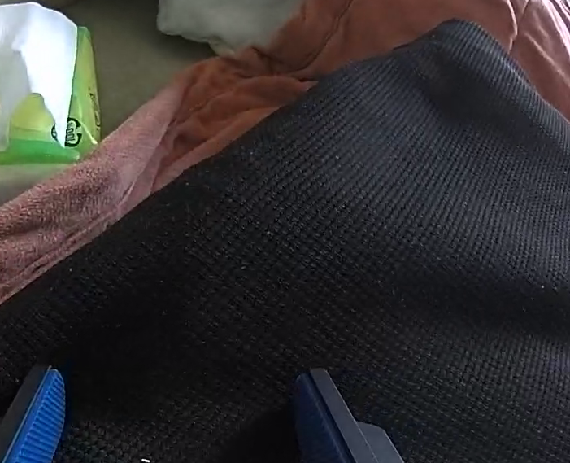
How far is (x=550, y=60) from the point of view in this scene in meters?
0.333

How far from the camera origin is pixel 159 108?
246 mm

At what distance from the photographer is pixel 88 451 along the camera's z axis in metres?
0.095

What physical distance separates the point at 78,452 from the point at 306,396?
51 mm

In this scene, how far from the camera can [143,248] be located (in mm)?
119

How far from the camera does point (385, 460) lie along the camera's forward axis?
0.274ft

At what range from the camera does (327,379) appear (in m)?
0.105

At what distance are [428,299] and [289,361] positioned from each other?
0.044m

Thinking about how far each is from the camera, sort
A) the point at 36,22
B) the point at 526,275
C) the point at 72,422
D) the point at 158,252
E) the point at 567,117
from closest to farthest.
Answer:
the point at 72,422, the point at 158,252, the point at 526,275, the point at 36,22, the point at 567,117

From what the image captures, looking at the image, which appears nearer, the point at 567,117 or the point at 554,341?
the point at 554,341

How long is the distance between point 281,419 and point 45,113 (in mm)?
134

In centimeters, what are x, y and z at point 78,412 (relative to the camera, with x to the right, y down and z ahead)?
(-4.5, 4.1, 10.1)

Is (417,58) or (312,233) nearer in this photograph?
(312,233)

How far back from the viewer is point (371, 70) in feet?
0.652

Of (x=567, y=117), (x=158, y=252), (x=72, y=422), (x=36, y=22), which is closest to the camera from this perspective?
(x=72, y=422)

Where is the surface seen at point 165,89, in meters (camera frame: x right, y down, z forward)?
(-0.064, -0.079, 0.264)

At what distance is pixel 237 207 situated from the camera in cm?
13.3

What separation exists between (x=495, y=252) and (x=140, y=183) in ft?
0.526

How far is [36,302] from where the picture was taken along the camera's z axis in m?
0.105

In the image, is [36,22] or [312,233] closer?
[312,233]

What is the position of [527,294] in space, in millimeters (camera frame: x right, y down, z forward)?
(77, 18, 144)
